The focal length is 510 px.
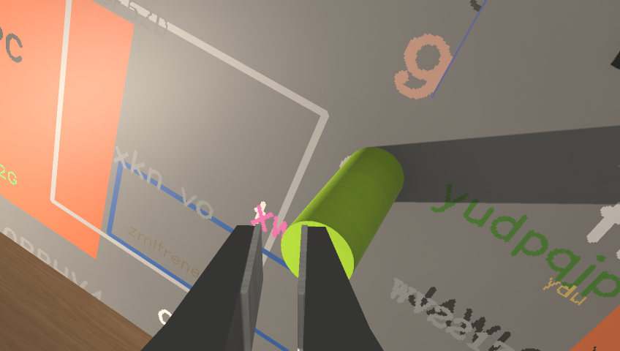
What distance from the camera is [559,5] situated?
18.3cm

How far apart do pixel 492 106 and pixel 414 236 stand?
0.07 metres

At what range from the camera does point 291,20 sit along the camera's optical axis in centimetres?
22.6

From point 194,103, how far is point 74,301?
80.71 inches

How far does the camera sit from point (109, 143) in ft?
1.01

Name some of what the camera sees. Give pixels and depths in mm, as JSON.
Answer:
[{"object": "cylinder", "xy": [349, 207], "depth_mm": 190}]

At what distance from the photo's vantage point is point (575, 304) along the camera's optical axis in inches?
8.98

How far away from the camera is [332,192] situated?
7.77 inches

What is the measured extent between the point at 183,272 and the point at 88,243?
81 millimetres

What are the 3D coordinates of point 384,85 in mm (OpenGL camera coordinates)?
(32, 39, -222)

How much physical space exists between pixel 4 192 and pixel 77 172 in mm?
86

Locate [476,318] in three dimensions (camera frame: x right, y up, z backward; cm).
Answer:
(8.3, -7.1, -25.3)

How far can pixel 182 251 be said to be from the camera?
321mm

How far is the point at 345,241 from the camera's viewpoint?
176mm

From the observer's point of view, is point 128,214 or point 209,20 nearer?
point 209,20

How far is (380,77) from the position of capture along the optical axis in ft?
0.72

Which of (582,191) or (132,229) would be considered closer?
(582,191)
